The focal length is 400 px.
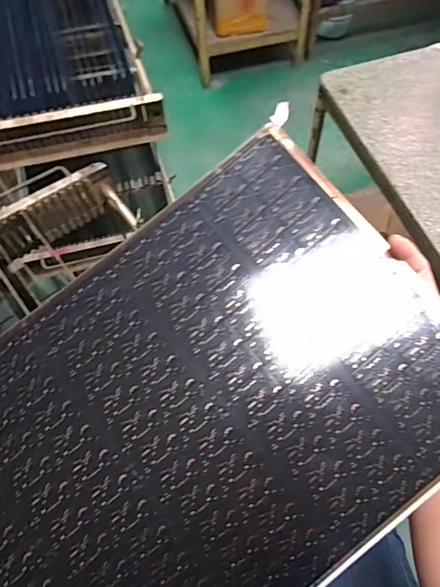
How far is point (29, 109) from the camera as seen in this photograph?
766 millimetres

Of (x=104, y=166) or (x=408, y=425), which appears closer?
(x=408, y=425)

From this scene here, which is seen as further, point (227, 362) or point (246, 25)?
point (246, 25)

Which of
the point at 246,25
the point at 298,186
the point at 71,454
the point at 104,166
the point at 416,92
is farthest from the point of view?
the point at 246,25

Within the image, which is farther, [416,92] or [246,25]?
[246,25]

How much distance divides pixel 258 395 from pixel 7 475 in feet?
0.649

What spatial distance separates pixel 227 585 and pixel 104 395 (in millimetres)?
170

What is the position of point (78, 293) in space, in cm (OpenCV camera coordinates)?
(-11.3, 0.3, 33.9)

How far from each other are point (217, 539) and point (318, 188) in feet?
0.929

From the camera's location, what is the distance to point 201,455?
0.289 m

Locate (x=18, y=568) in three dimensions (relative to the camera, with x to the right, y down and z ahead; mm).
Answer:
(-146, 200, 276)

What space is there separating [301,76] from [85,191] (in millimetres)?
1338

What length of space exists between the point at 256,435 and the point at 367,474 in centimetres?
8.8

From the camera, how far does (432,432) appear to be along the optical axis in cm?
26.8

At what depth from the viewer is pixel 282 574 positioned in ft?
0.850

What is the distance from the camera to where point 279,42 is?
1.641 meters

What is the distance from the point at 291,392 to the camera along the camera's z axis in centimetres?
29.3

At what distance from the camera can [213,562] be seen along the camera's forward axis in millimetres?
267

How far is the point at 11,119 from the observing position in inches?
29.92

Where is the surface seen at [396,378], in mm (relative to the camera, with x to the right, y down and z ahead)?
(134, 65, 281)

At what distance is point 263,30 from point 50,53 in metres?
1.057

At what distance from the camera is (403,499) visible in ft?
0.851

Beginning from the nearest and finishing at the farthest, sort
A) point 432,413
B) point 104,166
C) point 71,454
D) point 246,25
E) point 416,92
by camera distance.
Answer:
point 432,413
point 71,454
point 104,166
point 416,92
point 246,25
